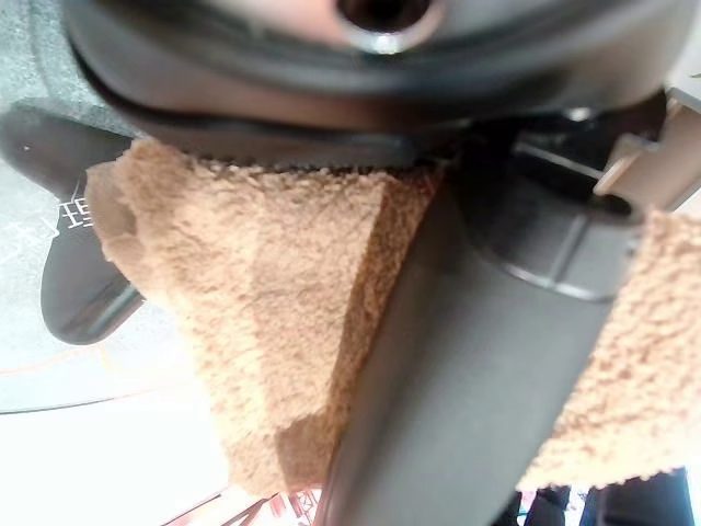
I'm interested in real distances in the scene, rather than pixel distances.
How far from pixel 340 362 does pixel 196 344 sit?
0.038 m

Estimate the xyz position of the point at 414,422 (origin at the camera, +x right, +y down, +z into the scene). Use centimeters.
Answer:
(1.1, 3.4, 7.5)

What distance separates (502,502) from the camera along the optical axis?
0.252ft

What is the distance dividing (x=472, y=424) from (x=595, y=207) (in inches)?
1.98

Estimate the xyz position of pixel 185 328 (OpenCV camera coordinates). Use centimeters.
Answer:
(-4.5, 1.3, 8.3)

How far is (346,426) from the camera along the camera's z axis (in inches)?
3.63

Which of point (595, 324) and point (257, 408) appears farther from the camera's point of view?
point (257, 408)

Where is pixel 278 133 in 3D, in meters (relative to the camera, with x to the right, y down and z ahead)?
(-0.016, -0.026, 0.061)

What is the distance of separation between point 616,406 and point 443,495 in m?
0.051

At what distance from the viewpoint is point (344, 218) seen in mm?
85

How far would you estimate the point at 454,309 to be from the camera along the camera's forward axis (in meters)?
0.069

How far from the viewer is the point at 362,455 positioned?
0.082 meters

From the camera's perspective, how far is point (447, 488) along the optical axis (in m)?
0.076

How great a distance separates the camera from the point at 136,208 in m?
0.080

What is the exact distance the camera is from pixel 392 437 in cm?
7.7

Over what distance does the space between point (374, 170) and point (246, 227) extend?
3.6cm

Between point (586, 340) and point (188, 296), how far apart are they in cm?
9.1

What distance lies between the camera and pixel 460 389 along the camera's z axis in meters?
0.072

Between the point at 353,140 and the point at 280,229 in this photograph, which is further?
the point at 280,229

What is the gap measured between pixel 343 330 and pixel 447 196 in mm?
46

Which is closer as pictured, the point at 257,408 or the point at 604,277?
the point at 604,277
